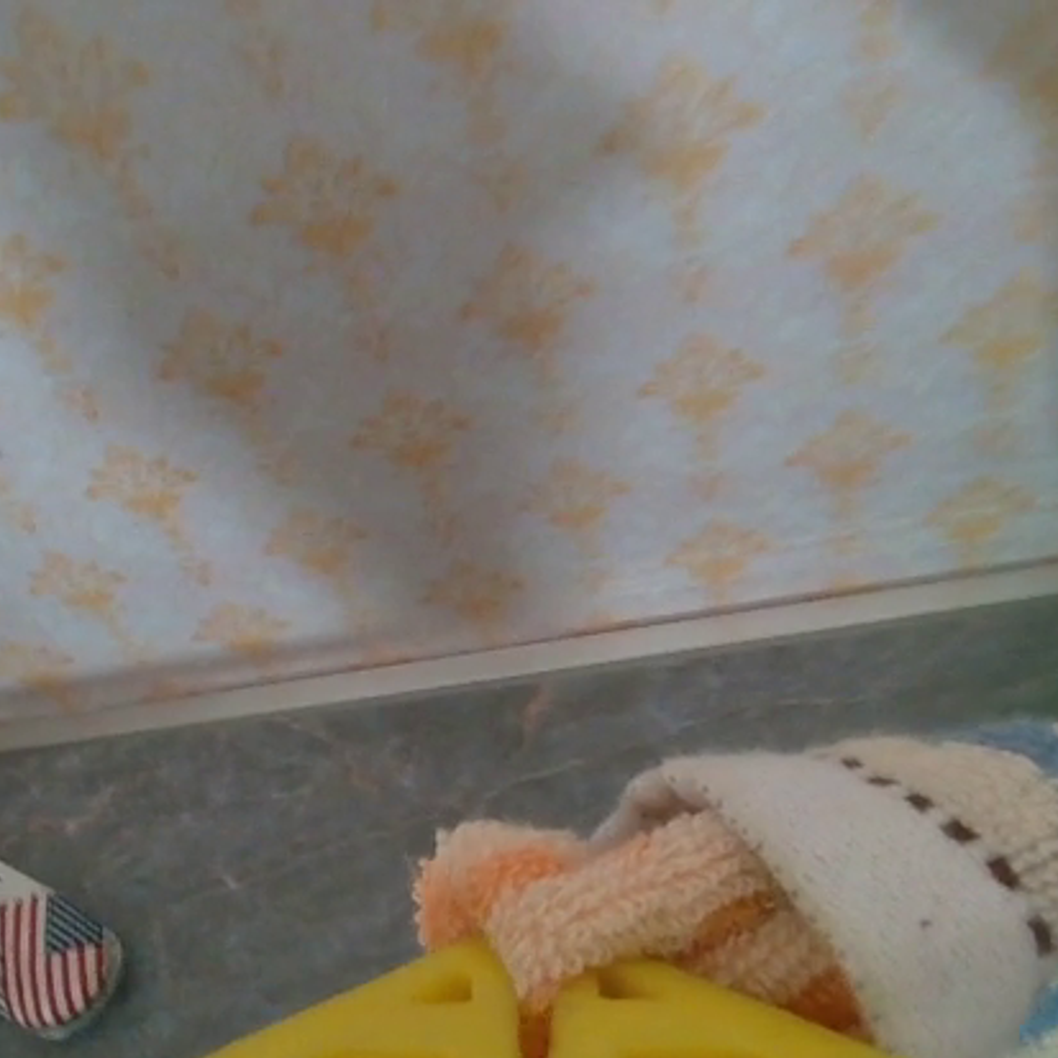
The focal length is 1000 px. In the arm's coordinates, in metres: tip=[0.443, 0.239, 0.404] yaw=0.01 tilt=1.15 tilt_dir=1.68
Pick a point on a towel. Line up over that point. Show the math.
Towel: pixel (956, 897)
Going straight down, the gripper lands at: (542, 983)
Gap right in the picture ≈ 0.036 m
Gap up in the picture ≈ 0.001 m
Picture right, in the arm's axes = (cos(yaw), sin(yaw)) = (cos(0.01), sin(0.01)) = (1.000, 0.010)
Picture up, in the arm's axes = (-sin(yaw), cos(yaw)) = (-0.010, 1.000)
Move = gap right × picture right + gap up × picture up = 0.036 × (1.000, 0.010) + 0.001 × (-0.010, 1.000) = (0.036, 0.001) m
Goal = tip + move = (0.443, 0.239) + (0.036, 0.001) = (0.479, 0.240) m
Distance to move = √(0.036² + 0.001²) = 0.036 m
Lined up already (within 0.02 m)? 0.036 ≥ 0.02, so no
